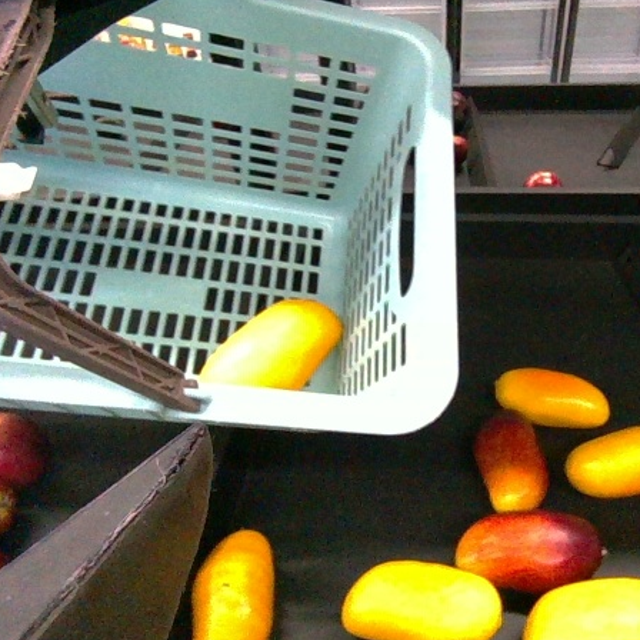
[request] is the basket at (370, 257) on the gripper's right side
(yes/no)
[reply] No
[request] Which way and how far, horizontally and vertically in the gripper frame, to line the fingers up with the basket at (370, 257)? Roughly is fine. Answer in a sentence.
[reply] It's 3cm to the left and 10cm down in the gripper's frame.
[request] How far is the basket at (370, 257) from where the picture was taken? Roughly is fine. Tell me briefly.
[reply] I'd say 43cm.
